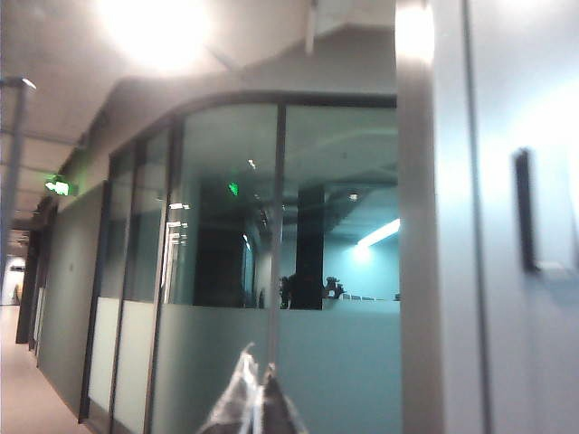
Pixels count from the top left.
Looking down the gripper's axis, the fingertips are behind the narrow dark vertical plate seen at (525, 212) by 18.0 cm.
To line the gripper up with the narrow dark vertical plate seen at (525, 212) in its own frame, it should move 16.0 cm right and 5.1 cm down.
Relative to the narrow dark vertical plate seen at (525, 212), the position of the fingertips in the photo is lower.
